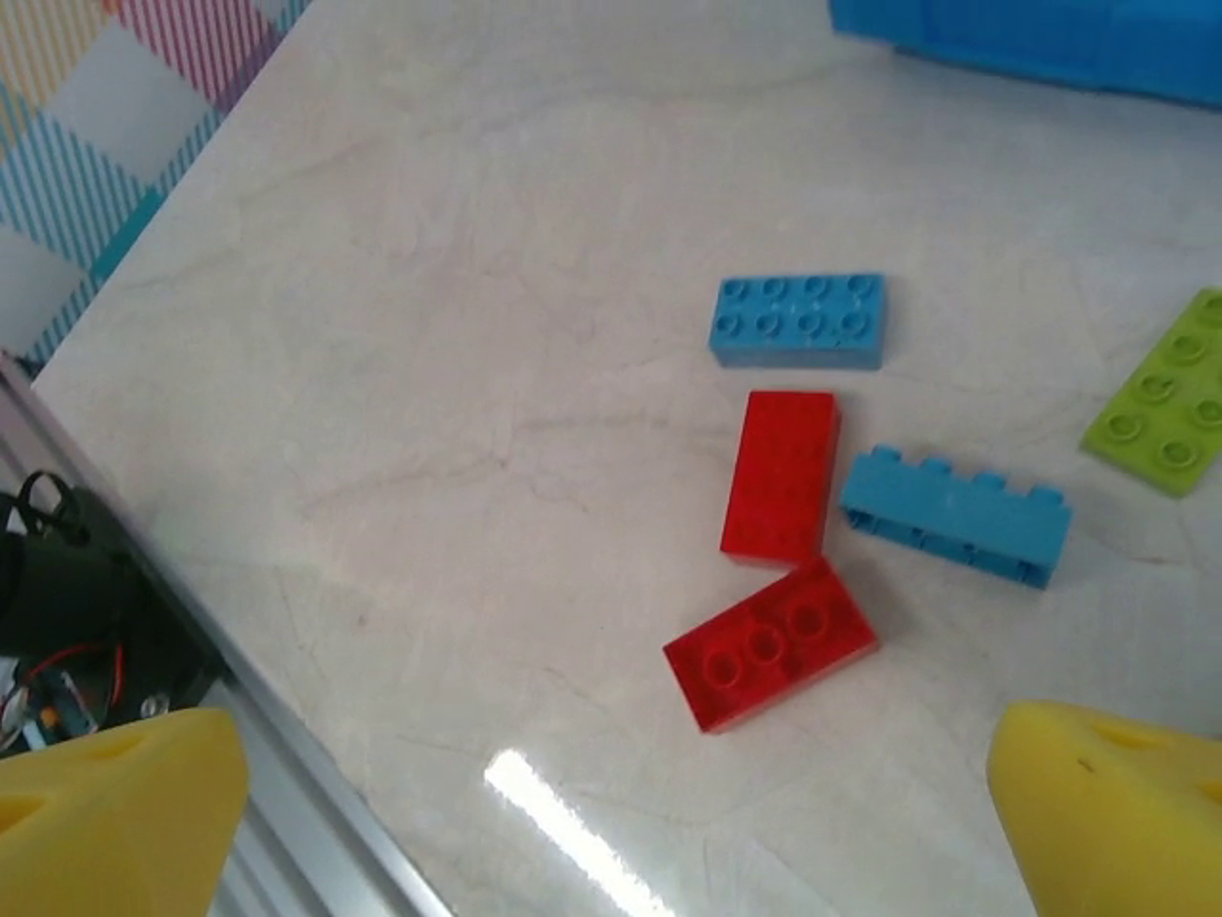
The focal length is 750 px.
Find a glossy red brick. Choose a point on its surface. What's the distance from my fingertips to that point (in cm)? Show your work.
Where the fingertips would meet: at (614, 744), depth ≈ 9.3 cm
Glossy red brick: at (799, 629), depth ≈ 24.3 cm
Ahead = object depth - fingertip depth = 24.3 - 9.3 = 15.0 cm
Right of the fingertips ≈ 6.3 cm
Down from the fingertips ≈ 2.0 cm
Total distance = √(ahead² + right² + down²) = √(15.0² + 6.3² + 2.0²) = 16.4 cm
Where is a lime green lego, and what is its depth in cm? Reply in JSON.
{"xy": [1159, 428], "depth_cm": 22.9}
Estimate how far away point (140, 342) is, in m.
0.517
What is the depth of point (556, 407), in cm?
34.3
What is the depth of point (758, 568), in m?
0.274
